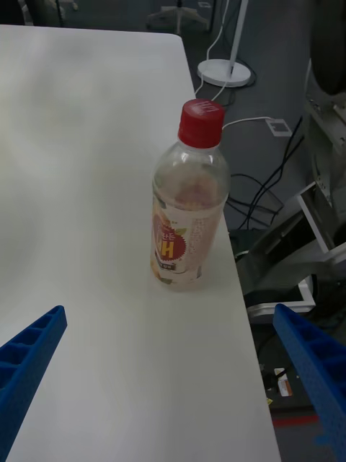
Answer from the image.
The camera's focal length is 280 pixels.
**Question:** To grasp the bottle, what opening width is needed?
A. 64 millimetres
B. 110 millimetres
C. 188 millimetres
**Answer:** A

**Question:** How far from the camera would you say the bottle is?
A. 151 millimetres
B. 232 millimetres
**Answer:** B

